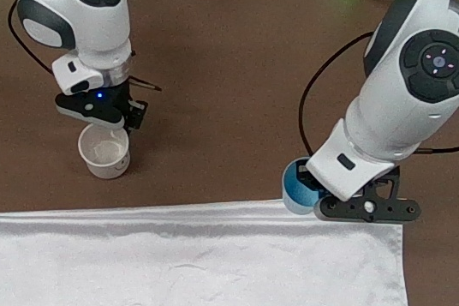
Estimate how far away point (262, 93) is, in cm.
117.9
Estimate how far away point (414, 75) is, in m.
0.503
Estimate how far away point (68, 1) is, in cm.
79.9
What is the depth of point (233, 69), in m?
1.204
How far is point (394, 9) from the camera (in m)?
0.579
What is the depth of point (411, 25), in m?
0.546
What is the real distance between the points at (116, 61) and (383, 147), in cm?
44.4
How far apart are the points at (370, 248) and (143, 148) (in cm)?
47.4
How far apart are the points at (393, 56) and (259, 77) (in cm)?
67.4
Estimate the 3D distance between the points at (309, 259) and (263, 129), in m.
0.276
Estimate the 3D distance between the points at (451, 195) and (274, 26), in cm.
50.0
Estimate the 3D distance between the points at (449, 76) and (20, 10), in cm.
59.4
